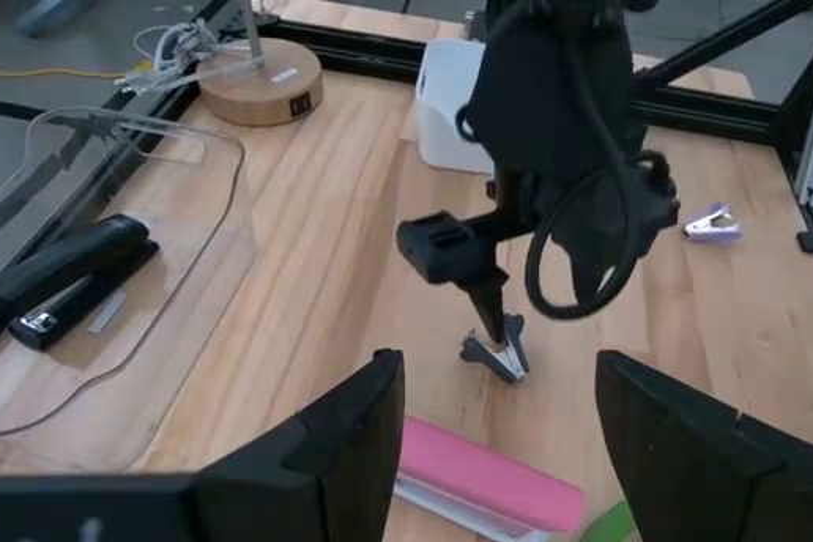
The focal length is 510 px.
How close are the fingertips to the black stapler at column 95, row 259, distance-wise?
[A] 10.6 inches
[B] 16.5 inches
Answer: B
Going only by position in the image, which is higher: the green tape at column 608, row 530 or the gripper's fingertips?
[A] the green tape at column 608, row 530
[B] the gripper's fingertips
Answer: B
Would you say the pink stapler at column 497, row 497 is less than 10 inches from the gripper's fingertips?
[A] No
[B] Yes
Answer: B
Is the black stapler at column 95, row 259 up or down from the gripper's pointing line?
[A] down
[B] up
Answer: A
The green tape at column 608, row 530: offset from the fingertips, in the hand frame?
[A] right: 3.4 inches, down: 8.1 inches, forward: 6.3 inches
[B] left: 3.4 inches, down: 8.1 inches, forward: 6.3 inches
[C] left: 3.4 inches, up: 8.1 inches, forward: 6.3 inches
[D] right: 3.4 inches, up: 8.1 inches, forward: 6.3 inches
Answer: A
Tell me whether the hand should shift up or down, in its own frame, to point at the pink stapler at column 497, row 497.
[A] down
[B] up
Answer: A
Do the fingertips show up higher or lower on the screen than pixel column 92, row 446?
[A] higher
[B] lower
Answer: A
